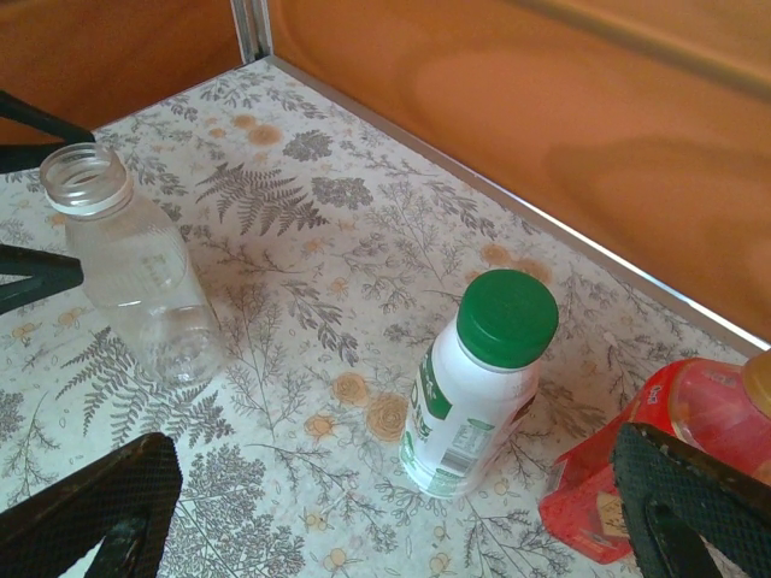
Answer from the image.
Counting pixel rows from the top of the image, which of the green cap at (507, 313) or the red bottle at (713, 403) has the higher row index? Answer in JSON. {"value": "the red bottle"}
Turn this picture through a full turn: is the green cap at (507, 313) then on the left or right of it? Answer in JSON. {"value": "right"}
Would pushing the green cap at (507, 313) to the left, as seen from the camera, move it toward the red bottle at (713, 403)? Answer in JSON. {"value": "no"}
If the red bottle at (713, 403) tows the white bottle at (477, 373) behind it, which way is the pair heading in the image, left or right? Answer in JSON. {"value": "right"}
